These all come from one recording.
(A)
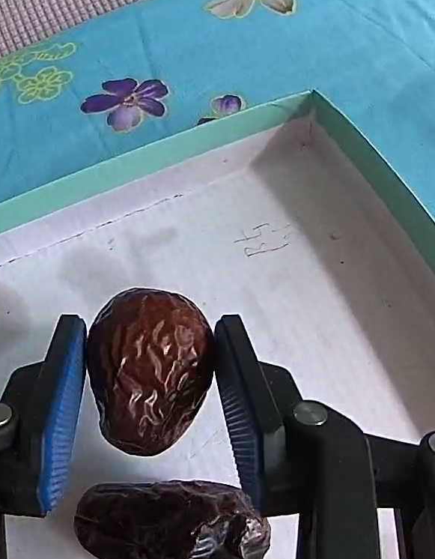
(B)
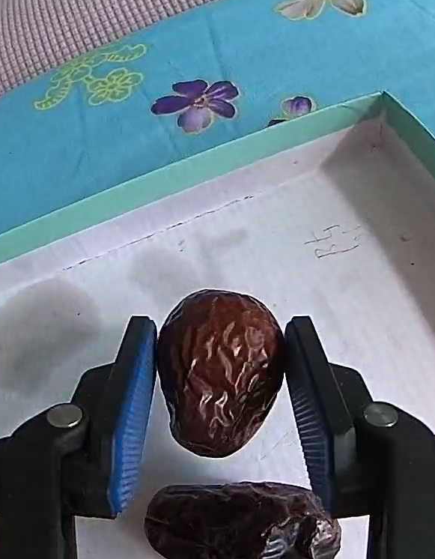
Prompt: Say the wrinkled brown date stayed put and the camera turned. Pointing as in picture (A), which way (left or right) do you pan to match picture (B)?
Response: left

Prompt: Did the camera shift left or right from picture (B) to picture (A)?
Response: right

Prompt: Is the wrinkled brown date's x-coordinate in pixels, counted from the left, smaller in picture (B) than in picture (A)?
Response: no

